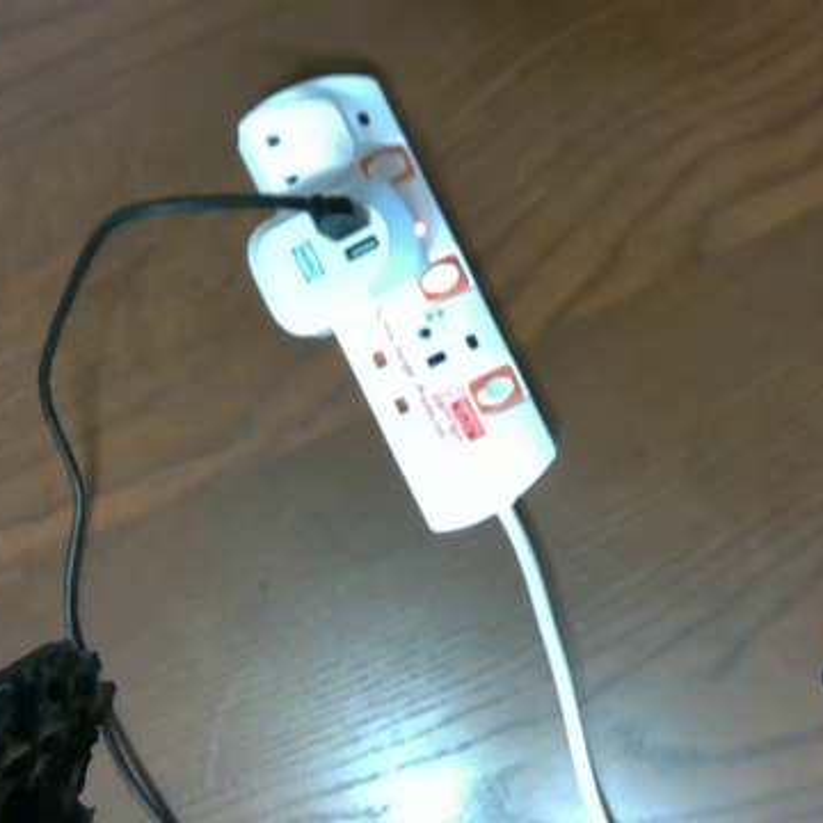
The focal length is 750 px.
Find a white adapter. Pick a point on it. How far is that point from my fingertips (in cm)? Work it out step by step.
Where the fingertips would meet: at (432, 680), depth ≈ 9.5 cm
White adapter: at (373, 282), depth ≈ 29.1 cm
Ahead = object depth - fingertip depth = 29.1 - 9.5 = 19.6 cm
Right of the fingertips ≈ -2.4 cm
Down from the fingertips ≈ -8.4 cm
Straight-line distance = √(ahead² + right² + down²) = √(19.6² + (-2.4)² + (-8.4)²) = 21.5 cm
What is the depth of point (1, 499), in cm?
36.8
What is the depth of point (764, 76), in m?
0.333
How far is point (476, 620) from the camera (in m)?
0.349
